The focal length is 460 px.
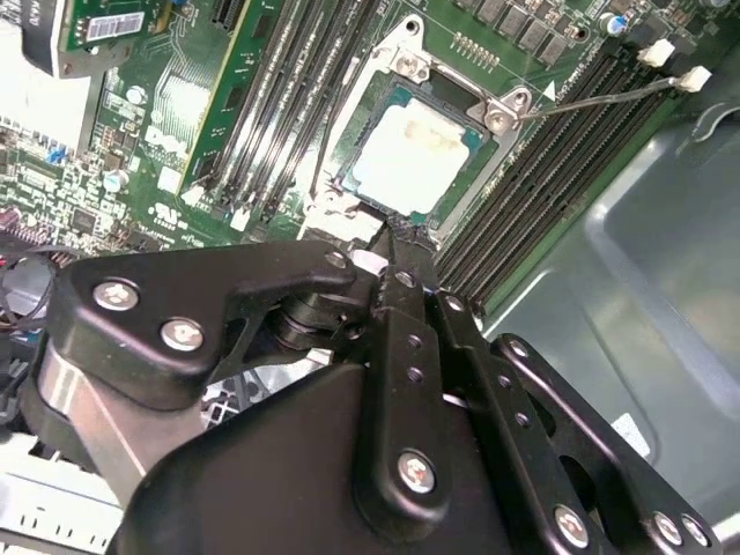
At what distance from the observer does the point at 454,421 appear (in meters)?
0.087

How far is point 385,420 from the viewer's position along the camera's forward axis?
0.068 meters

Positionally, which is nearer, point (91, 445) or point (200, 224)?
point (91, 445)

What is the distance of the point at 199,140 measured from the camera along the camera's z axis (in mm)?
182

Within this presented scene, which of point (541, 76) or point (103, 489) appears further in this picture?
point (103, 489)

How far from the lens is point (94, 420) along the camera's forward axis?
0.064m

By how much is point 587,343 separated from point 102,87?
239 millimetres

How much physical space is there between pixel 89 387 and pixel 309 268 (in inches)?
2.03

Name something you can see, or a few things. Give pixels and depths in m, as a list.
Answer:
- thin metal rod [628, 95]: 0.193 m

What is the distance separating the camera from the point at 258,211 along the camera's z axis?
22.3 cm

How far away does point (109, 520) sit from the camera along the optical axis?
250 millimetres

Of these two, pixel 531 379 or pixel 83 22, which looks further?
pixel 83 22

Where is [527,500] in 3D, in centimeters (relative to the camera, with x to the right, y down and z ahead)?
(2.4, 3.3, 6.7)

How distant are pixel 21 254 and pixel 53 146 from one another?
0.068 meters

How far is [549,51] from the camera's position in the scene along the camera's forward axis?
186 mm

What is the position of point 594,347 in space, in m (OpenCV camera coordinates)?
(0.094, 0.030, 0.189)

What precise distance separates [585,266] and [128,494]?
8.17 inches

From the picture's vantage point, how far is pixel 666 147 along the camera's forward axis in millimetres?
204
